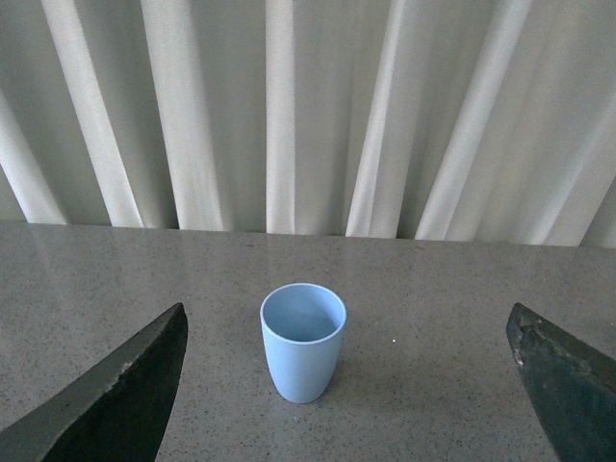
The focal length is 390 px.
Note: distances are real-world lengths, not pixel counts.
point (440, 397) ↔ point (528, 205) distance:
16 in.
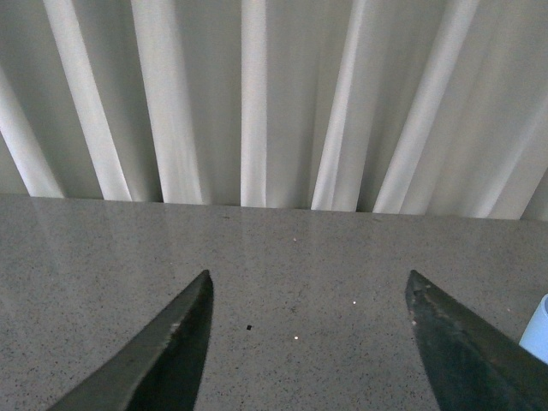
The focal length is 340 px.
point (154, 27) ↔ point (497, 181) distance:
24 in.
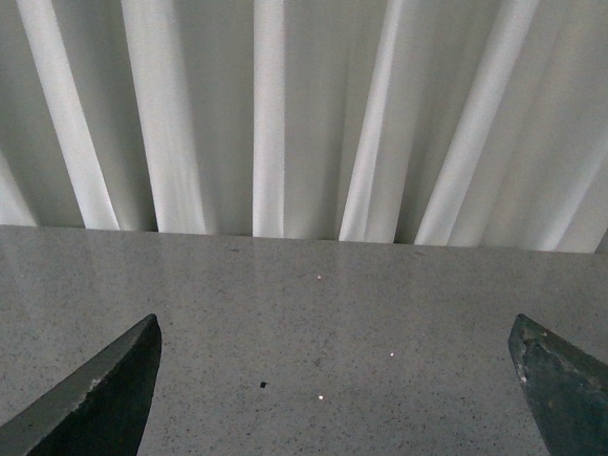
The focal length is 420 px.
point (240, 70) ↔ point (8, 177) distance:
16 in.
